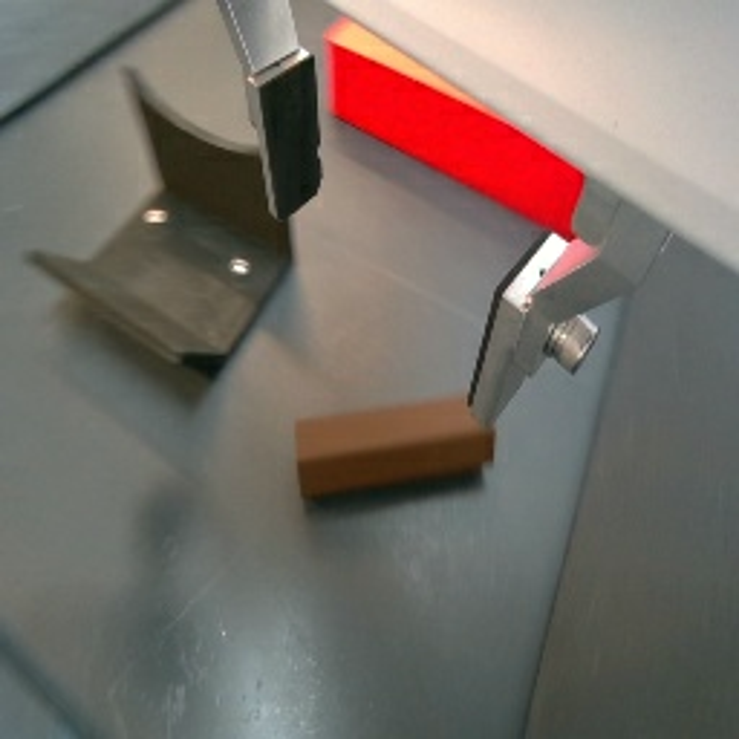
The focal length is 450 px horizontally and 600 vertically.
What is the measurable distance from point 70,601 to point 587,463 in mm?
270

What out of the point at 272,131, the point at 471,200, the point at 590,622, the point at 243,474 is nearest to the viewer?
the point at 272,131

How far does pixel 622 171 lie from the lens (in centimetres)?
6.6

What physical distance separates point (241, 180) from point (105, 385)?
12.5 cm

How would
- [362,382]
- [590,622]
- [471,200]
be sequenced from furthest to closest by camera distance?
[471,200] > [362,382] > [590,622]

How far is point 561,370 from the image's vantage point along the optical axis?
27.7 centimetres

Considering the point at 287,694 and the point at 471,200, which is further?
the point at 471,200

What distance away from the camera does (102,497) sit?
9.31 inches

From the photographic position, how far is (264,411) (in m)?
0.26

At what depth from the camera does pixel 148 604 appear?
0.21 m

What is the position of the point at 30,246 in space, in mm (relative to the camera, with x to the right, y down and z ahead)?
(-236, -66, 318)

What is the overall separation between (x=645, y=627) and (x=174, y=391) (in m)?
0.25

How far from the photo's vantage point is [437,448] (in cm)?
22.3

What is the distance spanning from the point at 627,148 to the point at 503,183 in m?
0.29

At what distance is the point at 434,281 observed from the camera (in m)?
0.31

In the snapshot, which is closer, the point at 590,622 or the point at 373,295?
the point at 590,622

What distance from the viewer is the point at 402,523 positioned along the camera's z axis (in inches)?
9.15

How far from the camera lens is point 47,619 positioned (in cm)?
21.0

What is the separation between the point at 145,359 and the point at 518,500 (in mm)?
226

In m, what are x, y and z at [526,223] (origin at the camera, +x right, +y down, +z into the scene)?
(0.123, -0.082, 0.334)

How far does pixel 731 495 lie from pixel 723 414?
0.04 metres

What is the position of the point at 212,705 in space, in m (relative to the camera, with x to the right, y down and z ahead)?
(-0.065, 0.110, 0.195)

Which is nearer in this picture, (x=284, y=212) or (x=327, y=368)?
(x=284, y=212)
